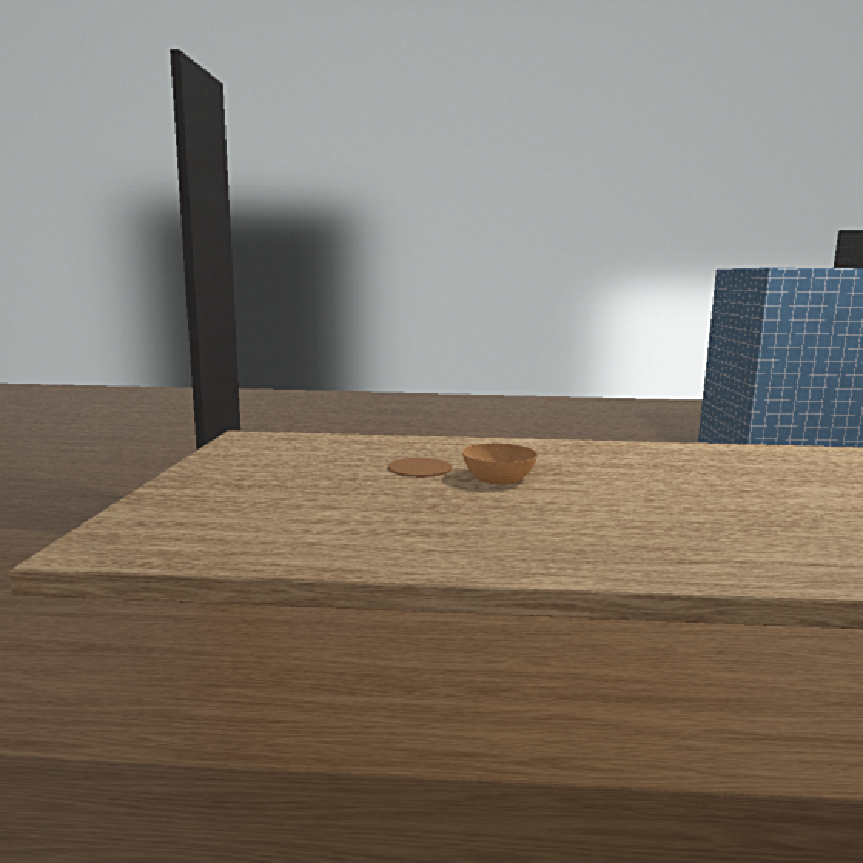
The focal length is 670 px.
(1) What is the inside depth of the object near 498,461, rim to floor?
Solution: 36 millimeters.
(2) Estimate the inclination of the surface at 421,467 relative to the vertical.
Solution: 89 deg.
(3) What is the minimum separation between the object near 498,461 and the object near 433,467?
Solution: 33 millimeters.
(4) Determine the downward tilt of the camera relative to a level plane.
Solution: 13 deg.
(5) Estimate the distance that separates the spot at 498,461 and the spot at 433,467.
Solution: 104 millimeters.
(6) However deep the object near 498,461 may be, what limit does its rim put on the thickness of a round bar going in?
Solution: 112 millimeters.
